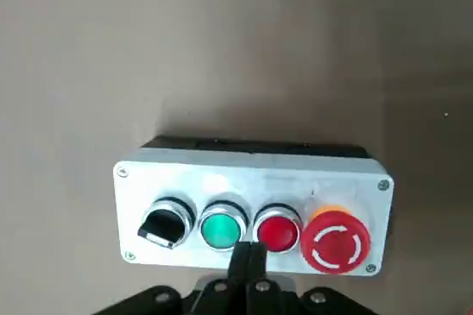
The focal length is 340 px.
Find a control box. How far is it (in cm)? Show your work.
Location: (192, 198)
Opposite edges: (116, 199), (389, 213)
Span in the image = √((389 - 116)² + (213 - 199)²) = 273 px
Real span ≈ 16.8 cm
Distance from the camera = focal length · real span / span in the image = 340 · 16.8 / 273 = 20.9 cm
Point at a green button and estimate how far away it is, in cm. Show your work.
Location: (219, 229)
Opposite edges: (208, 244), (233, 219)
Span in the image = √((233 - 208)² + (244 - 219)²) = 35 px
Real span ≈ 2.1 cm
Distance from the camera = focal length · real span / span in the image = 340 · 2.1 / 35 = 20.4 cm
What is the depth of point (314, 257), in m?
0.188
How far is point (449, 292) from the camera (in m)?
0.294
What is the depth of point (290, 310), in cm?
10.2
